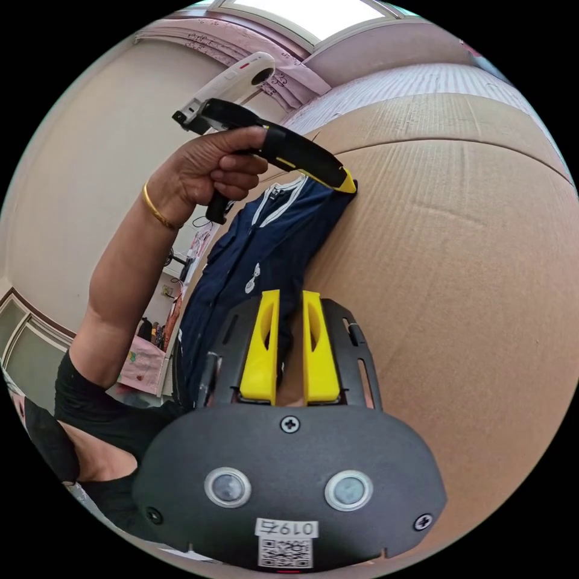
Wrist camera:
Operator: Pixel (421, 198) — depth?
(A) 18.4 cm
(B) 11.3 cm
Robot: A
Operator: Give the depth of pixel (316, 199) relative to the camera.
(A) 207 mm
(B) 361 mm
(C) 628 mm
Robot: B
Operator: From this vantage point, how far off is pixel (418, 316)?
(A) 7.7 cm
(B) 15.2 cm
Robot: B
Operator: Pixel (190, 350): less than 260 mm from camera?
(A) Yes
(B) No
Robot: B
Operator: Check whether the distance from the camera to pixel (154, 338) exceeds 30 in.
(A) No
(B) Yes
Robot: B
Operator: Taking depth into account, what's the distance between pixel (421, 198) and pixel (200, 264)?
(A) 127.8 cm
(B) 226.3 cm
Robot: A
